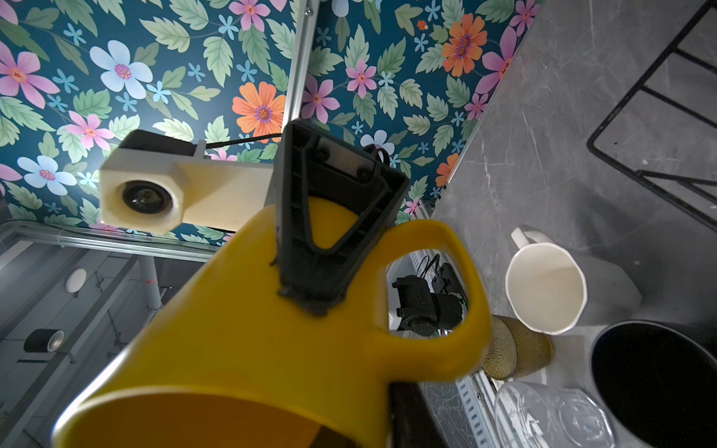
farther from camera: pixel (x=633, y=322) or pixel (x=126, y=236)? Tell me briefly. Pixel (x=126, y=236) is the more distant one.
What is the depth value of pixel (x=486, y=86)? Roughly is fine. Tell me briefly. The camera is 0.58 metres from pixel (x=486, y=86).
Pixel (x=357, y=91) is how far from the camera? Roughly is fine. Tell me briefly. 0.55 metres or so.
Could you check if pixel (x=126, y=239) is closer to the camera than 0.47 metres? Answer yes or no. no
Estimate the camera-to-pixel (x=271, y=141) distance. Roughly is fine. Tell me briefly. Somewhere near 0.58 metres.
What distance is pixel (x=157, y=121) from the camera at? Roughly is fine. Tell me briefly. 0.52 metres.
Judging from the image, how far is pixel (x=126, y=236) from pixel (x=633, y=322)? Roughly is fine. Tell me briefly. It's about 0.94 metres.
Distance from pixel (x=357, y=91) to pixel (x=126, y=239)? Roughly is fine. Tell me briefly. My estimate is 0.68 metres.
